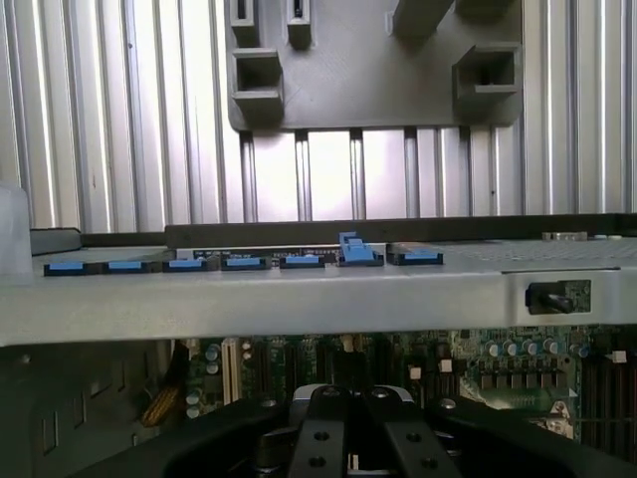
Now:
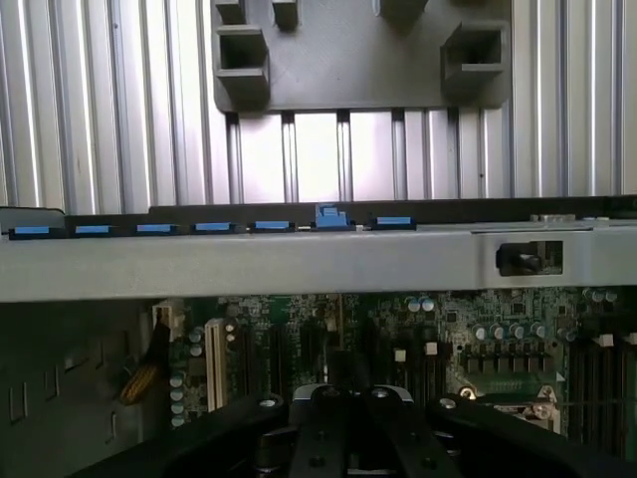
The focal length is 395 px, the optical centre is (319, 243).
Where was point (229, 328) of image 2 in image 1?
[245, 346]
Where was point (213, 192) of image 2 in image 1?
[227, 208]
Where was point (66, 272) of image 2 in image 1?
[105, 314]
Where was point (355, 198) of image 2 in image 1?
[369, 215]
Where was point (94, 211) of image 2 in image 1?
[109, 227]
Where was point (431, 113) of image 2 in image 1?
[443, 130]
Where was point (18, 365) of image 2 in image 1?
[49, 396]
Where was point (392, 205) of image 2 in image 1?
[406, 223]
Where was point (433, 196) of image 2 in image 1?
[445, 212]
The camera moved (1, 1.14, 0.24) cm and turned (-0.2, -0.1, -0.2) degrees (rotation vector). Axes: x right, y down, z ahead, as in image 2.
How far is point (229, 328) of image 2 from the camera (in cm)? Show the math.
In image 1: (245, 346)
Lens distortion: small
Without the rotation = (245, 346) rotated by (0.2, 0.1, 0.2) degrees = (245, 344)
Parallax in x = 245 - 229 = 16 px
Pixels from centre = 245 - 319 = -74 px
Depth = (focal length * move right - pixels from centre * move ahead) / parallax = (395 * 1 - (-74) * 0.24) / 16 = (395 - (-17.76)) / 16 = 412.76 / 16 = 25.8 cm
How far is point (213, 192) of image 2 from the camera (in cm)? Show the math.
In image 1: (227, 208)
Lens distortion: small
Without the rotation = (227, 208) rotated by (0.2, 0.1, 0.2) degrees = (228, 206)
Parallax in x = 228 - 213 = 15 px
Pixels from centre = 228 - 319 = -91 px
Depth = (focal length * move right - pixels from centre * move ahead) / parallax = (395 * 1 - (-91) * 0.24) / 15 = (395 - (-21.84)) / 15 = 416.84 / 15 = 27.8 cm
